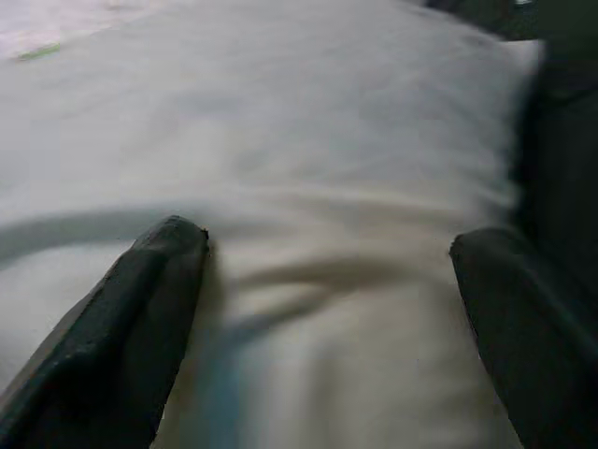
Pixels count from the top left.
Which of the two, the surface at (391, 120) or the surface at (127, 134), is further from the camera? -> Comparing how far the surface at (391, 120) and the surface at (127, 134) are from the camera, the farther is the surface at (391, 120).
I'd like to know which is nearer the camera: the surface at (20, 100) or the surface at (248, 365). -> Checking the surface at (20, 100) against the surface at (248, 365), the one with less depth is the surface at (248, 365).
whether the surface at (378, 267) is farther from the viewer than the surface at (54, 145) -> No
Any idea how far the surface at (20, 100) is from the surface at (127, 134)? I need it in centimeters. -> In the real scene, the surface at (20, 100) and the surface at (127, 134) are separated by 5.3 cm, point to point.
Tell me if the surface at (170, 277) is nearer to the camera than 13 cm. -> Yes
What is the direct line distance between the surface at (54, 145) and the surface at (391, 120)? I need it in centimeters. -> The surface at (391, 120) lies at a distance from the surface at (54, 145) of about 12.3 cm.
